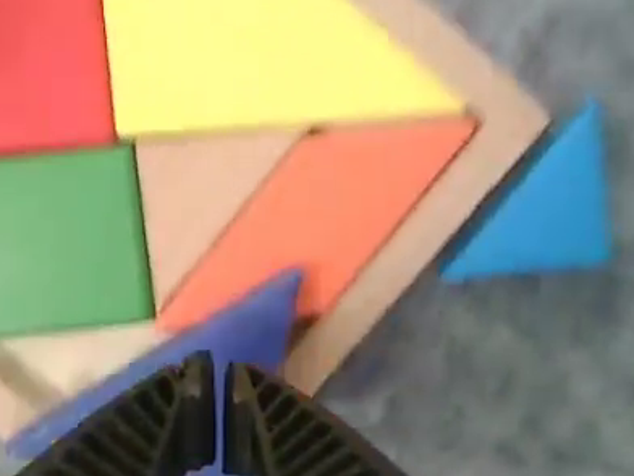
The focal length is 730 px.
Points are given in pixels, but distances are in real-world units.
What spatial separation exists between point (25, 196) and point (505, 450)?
0.114m

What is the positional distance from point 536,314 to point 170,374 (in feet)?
0.281

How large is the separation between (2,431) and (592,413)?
124 mm

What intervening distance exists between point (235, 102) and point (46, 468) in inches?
2.99

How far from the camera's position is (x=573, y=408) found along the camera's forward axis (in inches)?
6.48

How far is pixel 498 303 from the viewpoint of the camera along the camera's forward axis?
16.1cm

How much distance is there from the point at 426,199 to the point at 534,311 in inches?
1.45

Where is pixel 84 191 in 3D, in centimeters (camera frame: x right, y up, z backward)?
(-4.4, 0.9, -13.6)

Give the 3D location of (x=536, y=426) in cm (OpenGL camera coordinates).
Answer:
(4.7, -4.1, -16.4)

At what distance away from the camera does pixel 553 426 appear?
0.164 m

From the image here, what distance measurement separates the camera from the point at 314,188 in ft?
0.469

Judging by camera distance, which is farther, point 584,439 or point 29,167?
point 584,439

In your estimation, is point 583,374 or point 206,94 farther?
point 583,374

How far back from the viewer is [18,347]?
0.476 feet

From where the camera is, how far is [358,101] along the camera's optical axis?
14.3 cm

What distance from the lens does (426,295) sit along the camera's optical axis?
6.26 inches

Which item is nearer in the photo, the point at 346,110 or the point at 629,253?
the point at 346,110

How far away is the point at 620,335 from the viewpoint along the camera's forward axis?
0.165 meters

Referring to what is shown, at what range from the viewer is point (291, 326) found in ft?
0.485

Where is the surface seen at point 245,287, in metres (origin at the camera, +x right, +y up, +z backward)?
(-0.014, -0.010, -0.143)
